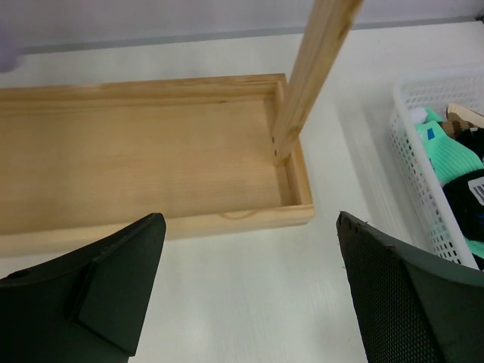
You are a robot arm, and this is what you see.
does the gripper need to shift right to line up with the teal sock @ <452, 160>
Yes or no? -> Yes.
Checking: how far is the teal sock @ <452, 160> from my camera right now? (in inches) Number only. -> 16.0
